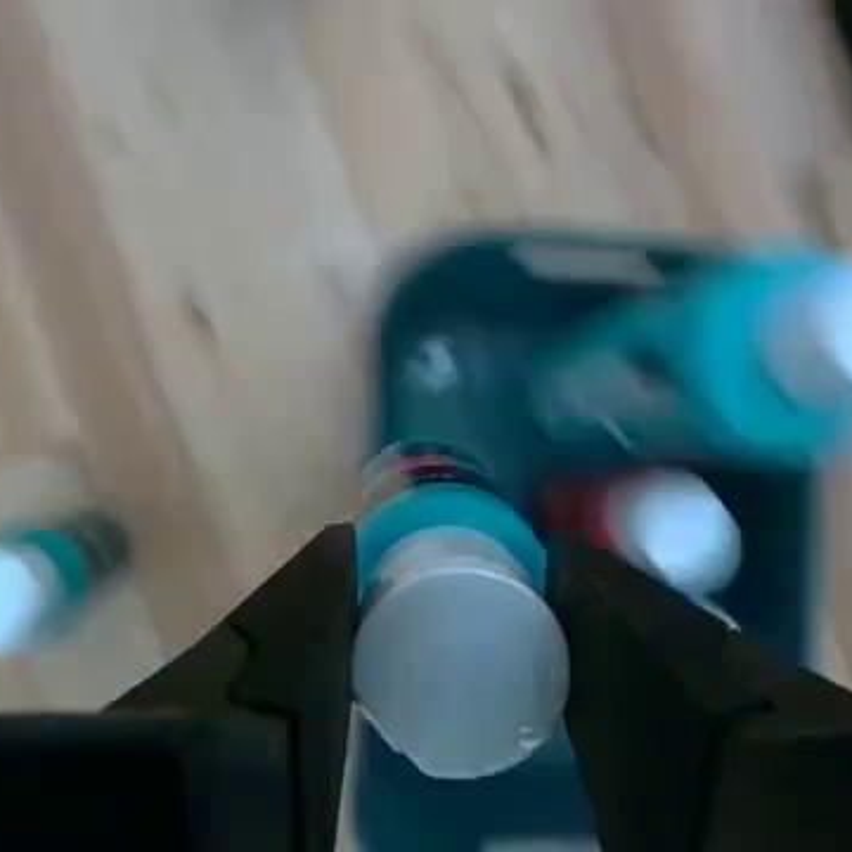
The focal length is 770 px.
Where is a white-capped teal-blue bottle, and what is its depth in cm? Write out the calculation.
Pixel: (751, 365)
Opposite edges: (749, 256), (749, 457)
Size in the image = 457 - 256 = 201 px
Real size ≈ 4.8 cm
Distance = focal length × real size / size in the image = 770 × 4.8 / 201 = 18.4 cm
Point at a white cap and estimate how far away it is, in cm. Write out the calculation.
Pixel: (673, 528)
Opposite edges: (611, 489), (736, 561)
Size in the image = √((736 - 611)² + (561 - 489)²) = 144 px
Real size ≈ 3.9 cm
Distance = focal length × real size / size in the image = 770 × 3.9 / 144 = 20.9 cm
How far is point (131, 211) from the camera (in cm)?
29.7
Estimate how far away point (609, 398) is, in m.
0.235
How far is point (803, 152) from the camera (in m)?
0.329
